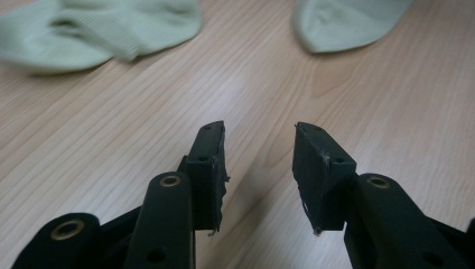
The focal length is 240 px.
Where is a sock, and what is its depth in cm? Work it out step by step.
Position in the image: (338, 25)
Edge pixels: (294, 26), (392, 26)
Size in the image = 392 - 294 = 98 px
True size ≈ 8.0 cm
Depth = focal length × true size / size in the image = 240 × 8.0 / 98 = 19.6 cm
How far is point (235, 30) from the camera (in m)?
0.184
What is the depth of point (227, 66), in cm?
16.6
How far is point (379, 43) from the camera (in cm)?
18.6
